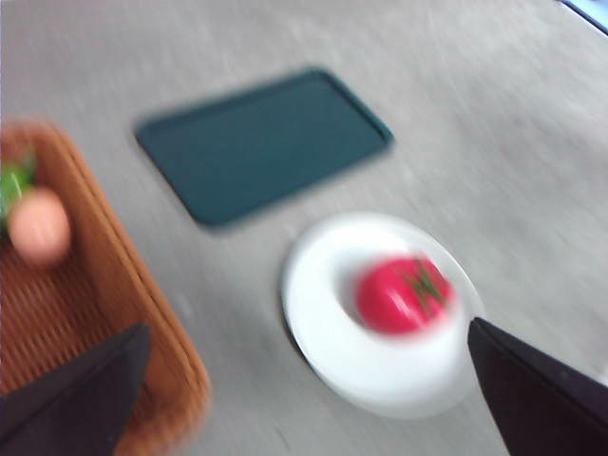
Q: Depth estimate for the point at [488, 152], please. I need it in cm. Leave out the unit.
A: 56.9
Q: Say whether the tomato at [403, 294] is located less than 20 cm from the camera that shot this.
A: No.
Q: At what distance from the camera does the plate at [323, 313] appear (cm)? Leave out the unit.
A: 39.1
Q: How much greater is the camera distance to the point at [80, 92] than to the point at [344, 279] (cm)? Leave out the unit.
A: 6.5
